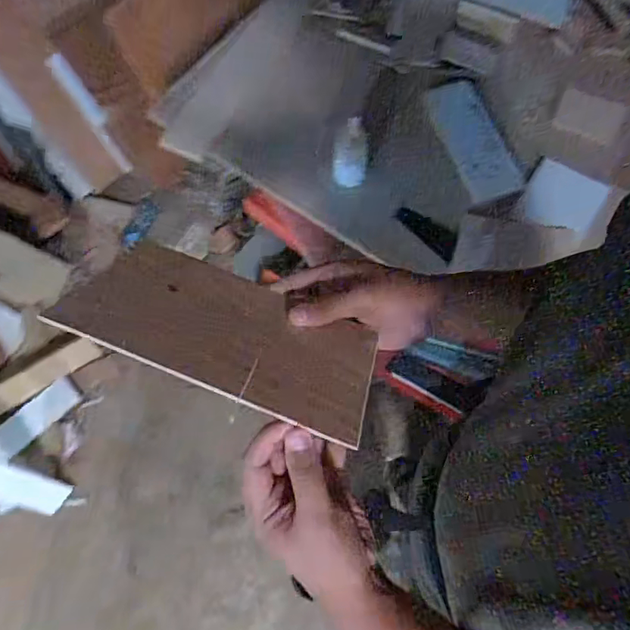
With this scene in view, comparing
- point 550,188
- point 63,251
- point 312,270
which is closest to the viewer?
point 312,270

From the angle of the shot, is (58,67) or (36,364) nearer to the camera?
(58,67)

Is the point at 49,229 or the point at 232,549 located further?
the point at 49,229

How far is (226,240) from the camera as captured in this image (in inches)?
66.54

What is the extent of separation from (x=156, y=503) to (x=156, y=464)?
0.109 m

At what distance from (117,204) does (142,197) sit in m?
0.091

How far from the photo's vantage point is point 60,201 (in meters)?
1.724

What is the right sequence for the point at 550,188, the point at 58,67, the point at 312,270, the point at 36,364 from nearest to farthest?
the point at 312,270 → the point at 550,188 → the point at 58,67 → the point at 36,364

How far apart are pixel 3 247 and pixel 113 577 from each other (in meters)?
1.027

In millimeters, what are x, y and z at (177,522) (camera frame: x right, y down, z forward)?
(-399, 601, 1464)

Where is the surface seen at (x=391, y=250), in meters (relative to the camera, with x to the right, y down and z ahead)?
(0.147, -0.125, 0.972)

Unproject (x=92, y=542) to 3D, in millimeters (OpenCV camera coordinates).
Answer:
(-626, 641, 1420)

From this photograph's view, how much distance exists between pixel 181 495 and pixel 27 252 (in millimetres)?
913

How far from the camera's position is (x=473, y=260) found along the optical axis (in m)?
0.976

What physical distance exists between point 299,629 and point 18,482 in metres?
0.856

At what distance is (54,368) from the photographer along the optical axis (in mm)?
1598

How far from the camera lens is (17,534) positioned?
1.395 metres

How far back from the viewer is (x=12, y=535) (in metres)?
1.393

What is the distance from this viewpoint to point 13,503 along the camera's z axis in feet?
4.545

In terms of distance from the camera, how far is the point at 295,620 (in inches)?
53.66

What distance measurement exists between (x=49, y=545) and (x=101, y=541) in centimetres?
13.6

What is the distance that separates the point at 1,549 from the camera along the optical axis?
4.488ft

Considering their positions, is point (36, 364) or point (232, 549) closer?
point (232, 549)
